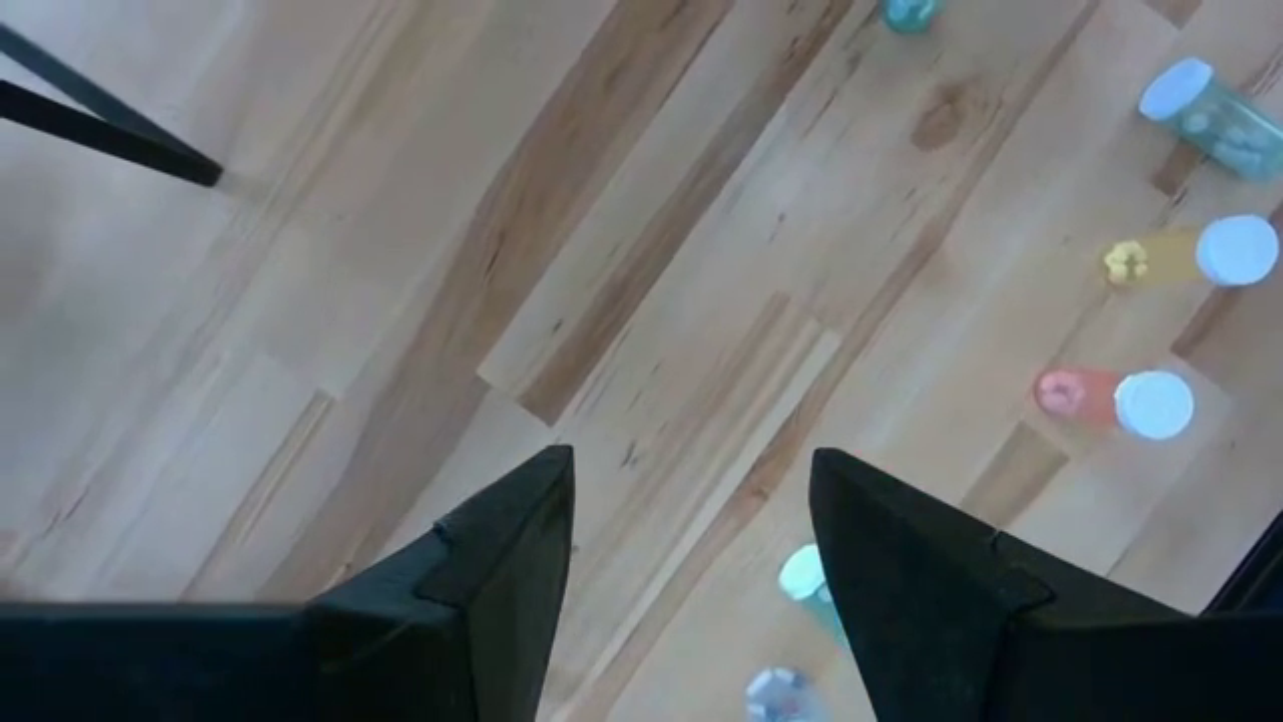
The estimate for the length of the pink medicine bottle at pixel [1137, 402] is 0.066 meters.
